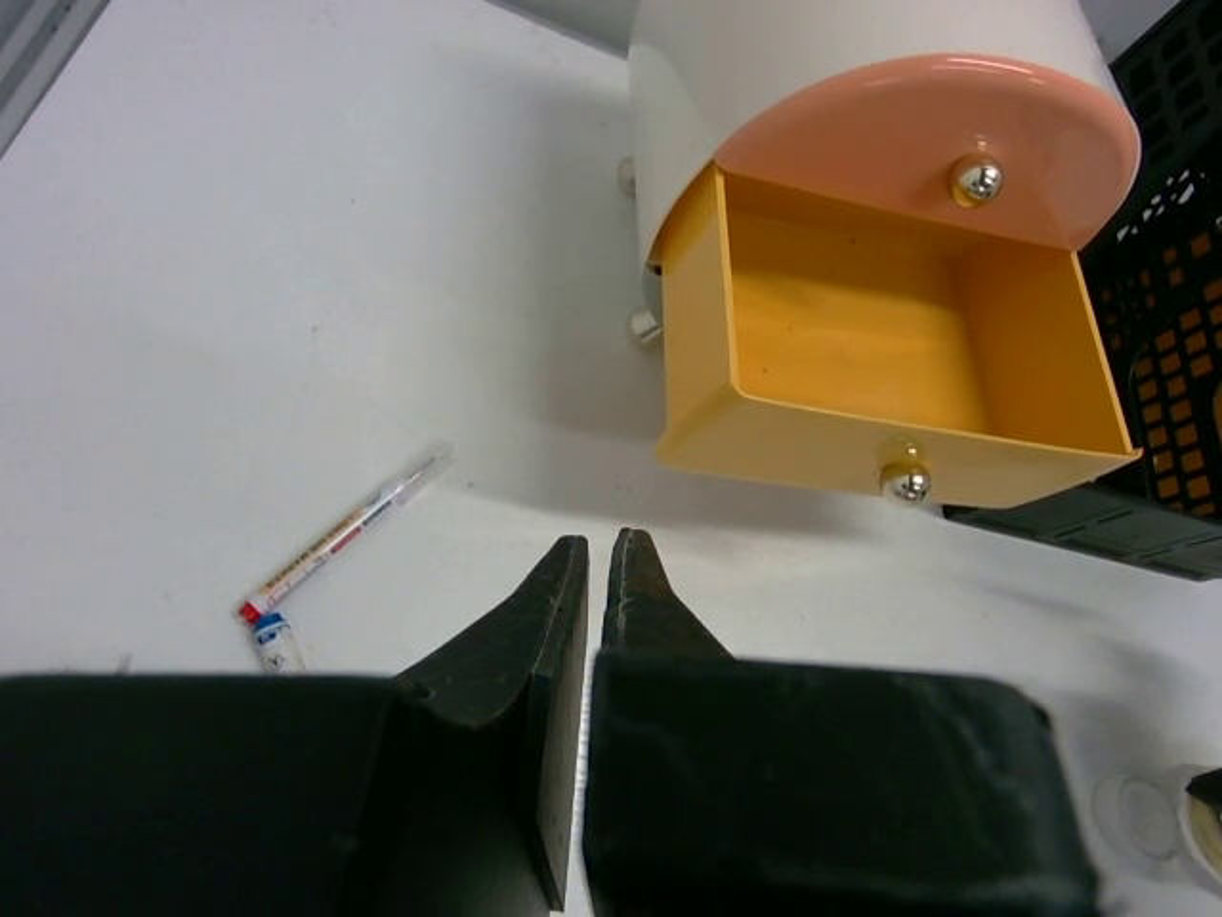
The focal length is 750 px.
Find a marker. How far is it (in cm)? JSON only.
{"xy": [430, 463], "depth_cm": 41.0}
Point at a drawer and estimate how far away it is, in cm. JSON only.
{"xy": [850, 342], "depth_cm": 41.1}
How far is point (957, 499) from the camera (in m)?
0.381
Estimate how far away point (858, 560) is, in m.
0.481
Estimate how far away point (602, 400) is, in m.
0.461
